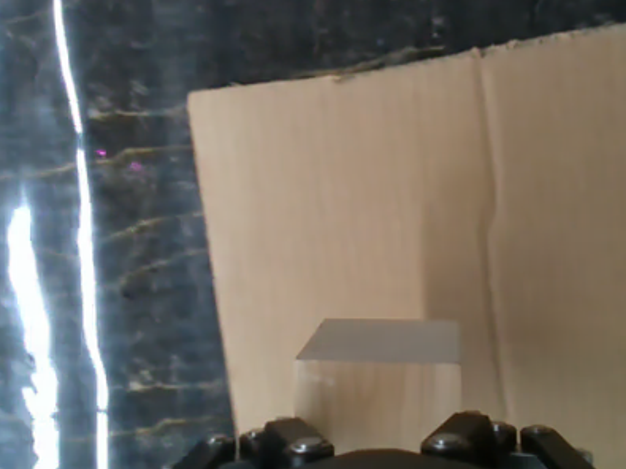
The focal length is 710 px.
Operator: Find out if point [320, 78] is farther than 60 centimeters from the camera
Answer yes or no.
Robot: no
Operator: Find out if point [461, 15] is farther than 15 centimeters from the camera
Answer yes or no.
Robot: yes
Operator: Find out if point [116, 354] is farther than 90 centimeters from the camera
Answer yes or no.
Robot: no
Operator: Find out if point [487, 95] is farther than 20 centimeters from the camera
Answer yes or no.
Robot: yes
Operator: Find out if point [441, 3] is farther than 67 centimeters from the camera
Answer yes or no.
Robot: no
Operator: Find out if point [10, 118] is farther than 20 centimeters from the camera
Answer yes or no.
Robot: yes
